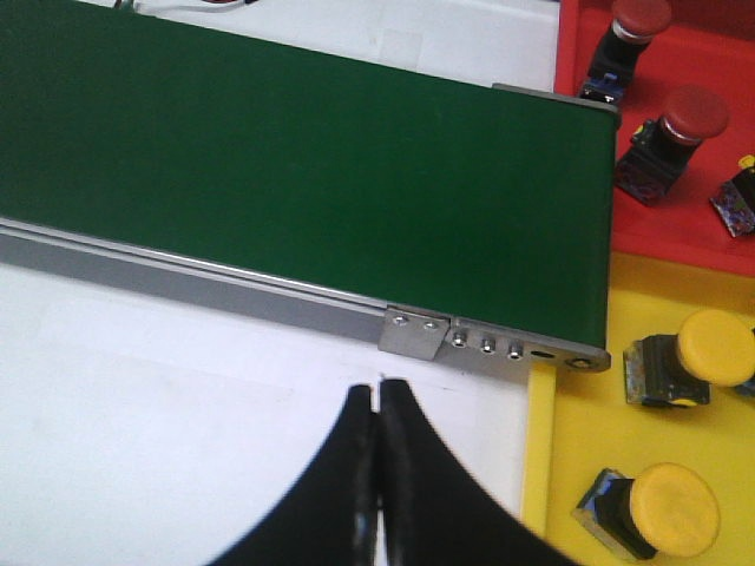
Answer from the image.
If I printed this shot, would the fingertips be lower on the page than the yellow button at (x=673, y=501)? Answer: no
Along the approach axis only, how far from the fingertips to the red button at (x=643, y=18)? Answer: 30.9 cm
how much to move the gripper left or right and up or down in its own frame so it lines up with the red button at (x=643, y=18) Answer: right by 16.6 cm and up by 9.0 cm
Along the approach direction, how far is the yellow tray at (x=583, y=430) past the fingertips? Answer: 18.5 cm
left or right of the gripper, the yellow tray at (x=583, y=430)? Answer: right
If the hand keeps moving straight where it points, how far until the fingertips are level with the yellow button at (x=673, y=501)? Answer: 10.3 cm
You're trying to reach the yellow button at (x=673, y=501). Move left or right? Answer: right
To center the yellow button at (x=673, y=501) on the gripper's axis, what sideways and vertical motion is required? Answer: right by 12.4 cm and down by 11.0 cm
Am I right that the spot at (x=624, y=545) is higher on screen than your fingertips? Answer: no
